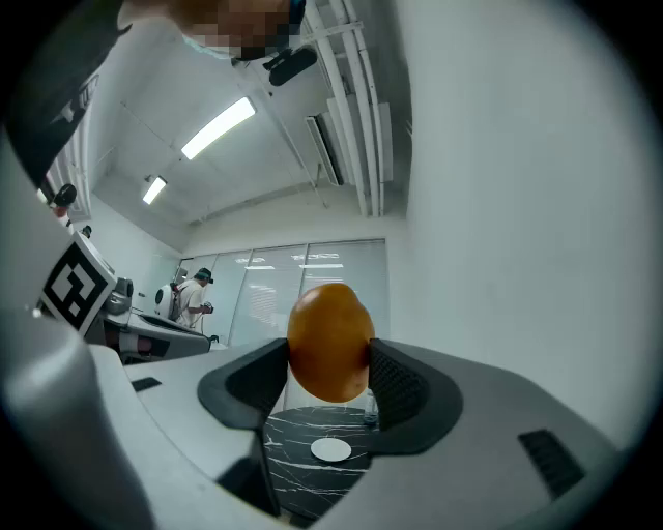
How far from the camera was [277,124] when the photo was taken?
1610mm

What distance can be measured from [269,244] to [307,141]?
1.666m

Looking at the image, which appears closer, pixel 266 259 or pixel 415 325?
pixel 415 325

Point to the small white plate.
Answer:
(332, 449)

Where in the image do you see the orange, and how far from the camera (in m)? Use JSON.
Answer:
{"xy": [329, 343], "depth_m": 0.088}

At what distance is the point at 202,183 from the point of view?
252.0cm

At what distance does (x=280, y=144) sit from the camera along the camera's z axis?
188.6 centimetres

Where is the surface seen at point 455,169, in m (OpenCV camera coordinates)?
(0.540, -0.414, 0.509)

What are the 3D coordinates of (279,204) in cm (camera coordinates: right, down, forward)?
(-99.8, -116.9, 285.0)

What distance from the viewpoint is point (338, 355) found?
87 millimetres

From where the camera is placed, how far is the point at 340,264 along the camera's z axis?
77.04 inches

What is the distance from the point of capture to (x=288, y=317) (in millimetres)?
1870

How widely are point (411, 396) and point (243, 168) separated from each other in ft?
10.540

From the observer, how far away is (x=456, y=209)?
0.573 meters

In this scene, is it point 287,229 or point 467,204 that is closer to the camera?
point 467,204

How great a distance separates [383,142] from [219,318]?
3277 mm

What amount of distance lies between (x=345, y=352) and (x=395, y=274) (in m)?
1.710

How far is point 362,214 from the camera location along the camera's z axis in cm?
211.2
